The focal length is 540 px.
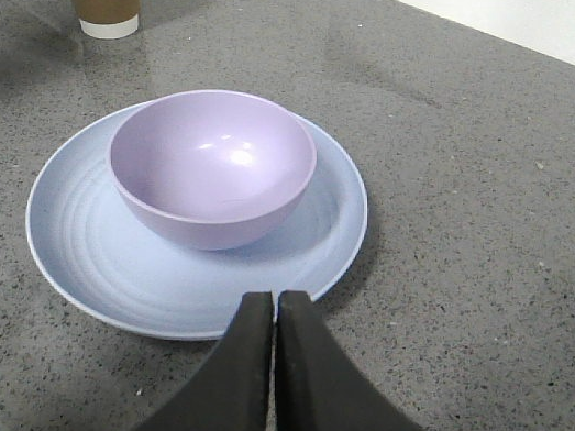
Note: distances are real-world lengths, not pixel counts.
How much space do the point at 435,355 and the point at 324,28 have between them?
405 millimetres

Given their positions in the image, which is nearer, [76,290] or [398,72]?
[76,290]

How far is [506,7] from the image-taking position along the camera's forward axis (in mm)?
593

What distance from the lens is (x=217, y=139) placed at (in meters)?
0.411

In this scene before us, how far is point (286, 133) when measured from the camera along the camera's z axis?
39.1cm

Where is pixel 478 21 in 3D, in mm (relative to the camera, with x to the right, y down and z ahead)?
(216, -221, 620)

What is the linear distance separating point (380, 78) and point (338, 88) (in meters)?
0.050

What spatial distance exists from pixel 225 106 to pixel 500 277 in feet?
0.746

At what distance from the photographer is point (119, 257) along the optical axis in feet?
1.150

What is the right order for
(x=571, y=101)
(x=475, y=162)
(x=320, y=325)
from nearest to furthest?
(x=320, y=325)
(x=475, y=162)
(x=571, y=101)

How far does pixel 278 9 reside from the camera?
63.0 centimetres

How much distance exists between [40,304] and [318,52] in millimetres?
373

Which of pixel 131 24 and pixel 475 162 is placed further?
pixel 131 24

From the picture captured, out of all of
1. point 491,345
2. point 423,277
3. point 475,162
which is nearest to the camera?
point 491,345

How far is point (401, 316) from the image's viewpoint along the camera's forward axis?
13.56 inches

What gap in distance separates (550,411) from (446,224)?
0.462 feet

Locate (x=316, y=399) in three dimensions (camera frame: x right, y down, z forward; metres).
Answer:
(0.004, 0.025, 0.077)

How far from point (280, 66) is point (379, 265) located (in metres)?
0.260

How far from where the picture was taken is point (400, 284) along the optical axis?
36.2 cm

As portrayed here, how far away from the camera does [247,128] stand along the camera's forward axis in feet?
1.337

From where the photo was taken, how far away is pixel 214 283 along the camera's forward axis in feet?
1.118

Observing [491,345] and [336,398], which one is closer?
[336,398]

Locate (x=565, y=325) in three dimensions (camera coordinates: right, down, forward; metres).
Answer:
(0.174, 0.069, 0.351)
